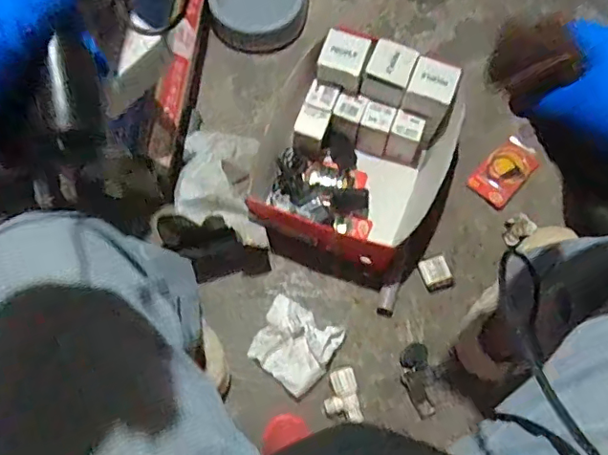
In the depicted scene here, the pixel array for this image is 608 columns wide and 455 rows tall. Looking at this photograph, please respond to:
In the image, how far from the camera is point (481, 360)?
728 mm

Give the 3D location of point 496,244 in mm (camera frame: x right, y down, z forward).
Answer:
(297, 26, 823)

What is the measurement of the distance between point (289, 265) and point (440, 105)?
12.77 inches

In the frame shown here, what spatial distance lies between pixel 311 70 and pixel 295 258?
0.933 ft

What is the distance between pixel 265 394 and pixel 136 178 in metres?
0.36

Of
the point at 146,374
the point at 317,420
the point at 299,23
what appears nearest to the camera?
the point at 146,374

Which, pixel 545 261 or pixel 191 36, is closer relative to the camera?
pixel 545 261

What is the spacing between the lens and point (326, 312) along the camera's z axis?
0.80 m

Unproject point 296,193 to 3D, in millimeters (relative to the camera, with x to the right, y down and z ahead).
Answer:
(-11, -53, 828)

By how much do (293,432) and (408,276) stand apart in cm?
27.7

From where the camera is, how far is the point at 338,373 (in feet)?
2.43

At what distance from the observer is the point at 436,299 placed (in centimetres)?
78.8

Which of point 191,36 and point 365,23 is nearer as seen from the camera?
point 191,36

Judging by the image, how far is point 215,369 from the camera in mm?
719

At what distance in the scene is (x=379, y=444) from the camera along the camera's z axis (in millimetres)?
359

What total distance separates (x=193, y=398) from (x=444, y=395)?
1.495 ft

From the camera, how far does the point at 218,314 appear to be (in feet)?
2.53

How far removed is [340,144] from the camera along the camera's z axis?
86.8 centimetres

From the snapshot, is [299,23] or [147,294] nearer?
[147,294]

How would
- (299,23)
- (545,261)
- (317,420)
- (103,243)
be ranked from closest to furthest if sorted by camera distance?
1. (103,243)
2. (545,261)
3. (317,420)
4. (299,23)

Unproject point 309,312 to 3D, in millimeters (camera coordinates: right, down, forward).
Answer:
(8, 122, 772)

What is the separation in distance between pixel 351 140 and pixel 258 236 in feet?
0.76

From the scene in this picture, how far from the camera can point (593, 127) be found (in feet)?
1.13
